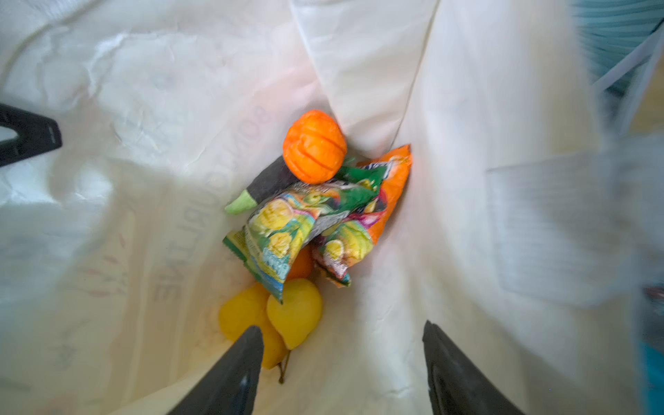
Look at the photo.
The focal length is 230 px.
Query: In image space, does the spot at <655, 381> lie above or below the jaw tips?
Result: below
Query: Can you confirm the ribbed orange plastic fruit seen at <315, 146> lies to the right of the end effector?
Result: no
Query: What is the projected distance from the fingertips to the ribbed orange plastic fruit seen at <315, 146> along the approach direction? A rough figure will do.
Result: 6 in
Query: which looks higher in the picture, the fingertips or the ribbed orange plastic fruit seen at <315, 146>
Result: the ribbed orange plastic fruit seen at <315, 146>
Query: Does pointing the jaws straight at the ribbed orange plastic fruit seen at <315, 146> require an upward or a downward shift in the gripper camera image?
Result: up
